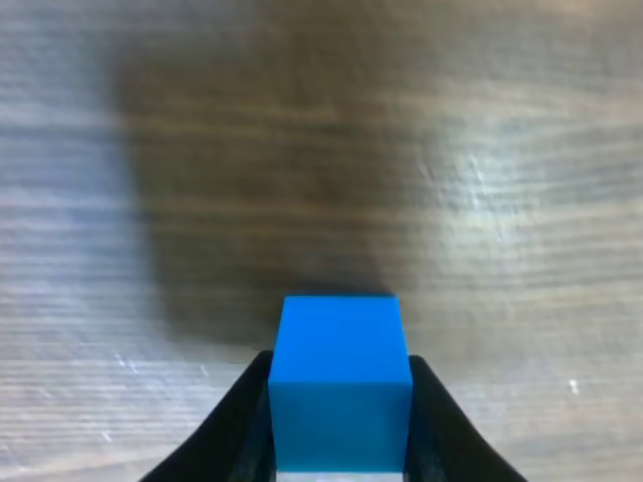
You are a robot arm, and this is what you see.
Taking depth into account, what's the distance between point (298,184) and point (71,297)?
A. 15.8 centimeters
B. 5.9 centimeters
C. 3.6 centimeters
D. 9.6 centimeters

B. 5.9 centimeters

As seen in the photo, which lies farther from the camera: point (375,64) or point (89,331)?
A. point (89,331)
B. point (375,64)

A. point (89,331)

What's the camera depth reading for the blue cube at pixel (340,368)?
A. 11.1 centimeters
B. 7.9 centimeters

B. 7.9 centimeters

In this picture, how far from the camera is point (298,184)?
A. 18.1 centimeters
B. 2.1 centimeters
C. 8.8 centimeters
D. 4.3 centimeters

C. 8.8 centimeters

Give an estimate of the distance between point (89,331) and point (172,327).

2.0 centimeters

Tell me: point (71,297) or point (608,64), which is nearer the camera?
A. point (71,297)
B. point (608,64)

B. point (608,64)

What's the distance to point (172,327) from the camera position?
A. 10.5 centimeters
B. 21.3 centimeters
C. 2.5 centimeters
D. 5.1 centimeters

A. 10.5 centimeters

